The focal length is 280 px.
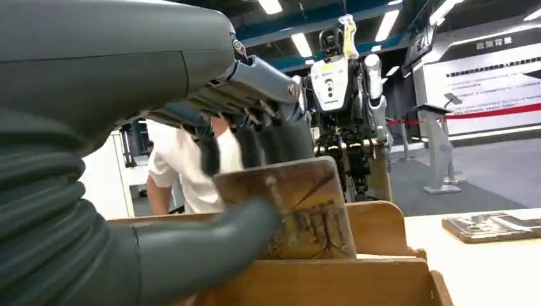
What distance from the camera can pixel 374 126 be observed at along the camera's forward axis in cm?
196.4

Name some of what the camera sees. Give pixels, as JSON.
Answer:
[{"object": "wooden box", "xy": [357, 280]}]

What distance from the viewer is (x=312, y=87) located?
202.1cm

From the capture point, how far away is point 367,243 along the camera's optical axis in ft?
0.460

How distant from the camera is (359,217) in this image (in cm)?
13.9

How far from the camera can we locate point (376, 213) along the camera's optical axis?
13.7 centimetres

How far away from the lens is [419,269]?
110 millimetres

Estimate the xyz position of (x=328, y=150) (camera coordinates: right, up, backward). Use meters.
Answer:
(0.457, 0.031, -2.137)

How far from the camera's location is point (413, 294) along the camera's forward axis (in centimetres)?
11.1

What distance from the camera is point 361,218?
5.47 inches
